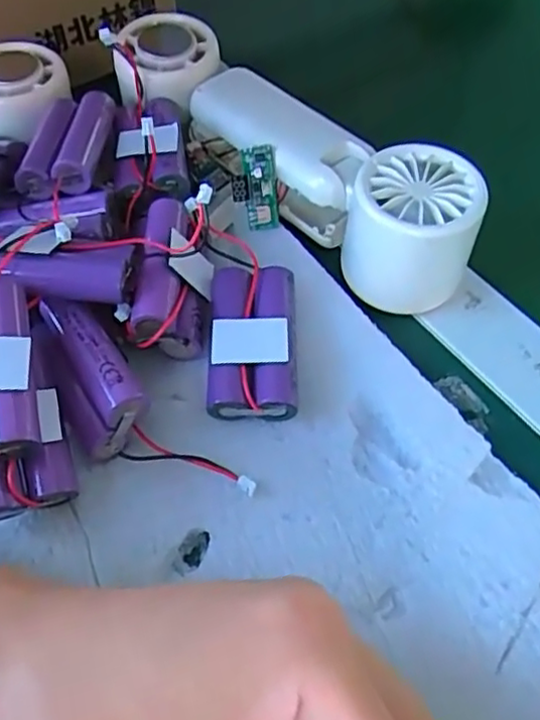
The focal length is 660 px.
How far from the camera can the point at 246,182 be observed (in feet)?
1.001

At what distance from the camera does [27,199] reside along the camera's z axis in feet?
0.972

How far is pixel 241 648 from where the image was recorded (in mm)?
147

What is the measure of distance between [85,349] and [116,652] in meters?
0.126

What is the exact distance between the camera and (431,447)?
25.7cm

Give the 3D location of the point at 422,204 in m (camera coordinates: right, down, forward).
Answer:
(0.063, -0.064, 0.272)

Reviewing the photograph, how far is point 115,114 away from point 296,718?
0.295 meters

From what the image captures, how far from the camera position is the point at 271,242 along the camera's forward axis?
315 mm

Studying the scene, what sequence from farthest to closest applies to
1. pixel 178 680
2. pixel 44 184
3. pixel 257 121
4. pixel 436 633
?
1. pixel 257 121
2. pixel 44 184
3. pixel 436 633
4. pixel 178 680

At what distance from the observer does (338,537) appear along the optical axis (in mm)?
240

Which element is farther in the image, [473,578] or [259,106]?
[259,106]

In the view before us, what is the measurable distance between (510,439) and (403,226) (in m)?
0.096

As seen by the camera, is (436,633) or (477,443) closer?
(436,633)

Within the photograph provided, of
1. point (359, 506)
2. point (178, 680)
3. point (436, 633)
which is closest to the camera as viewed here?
point (178, 680)

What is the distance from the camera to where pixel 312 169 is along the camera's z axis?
0.305 metres

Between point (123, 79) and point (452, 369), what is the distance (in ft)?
0.776

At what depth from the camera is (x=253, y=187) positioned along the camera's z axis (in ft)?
1.013

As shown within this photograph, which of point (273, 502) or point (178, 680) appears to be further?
point (273, 502)

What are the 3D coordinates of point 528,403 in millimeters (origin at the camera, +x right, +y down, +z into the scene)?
(108, 18, 280)

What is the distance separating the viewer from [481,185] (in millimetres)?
276

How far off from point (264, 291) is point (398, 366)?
0.064 metres

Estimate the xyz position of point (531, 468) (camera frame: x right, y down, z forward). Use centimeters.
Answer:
(10.2, 4.2, 26.2)

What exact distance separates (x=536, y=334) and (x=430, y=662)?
5.97 inches
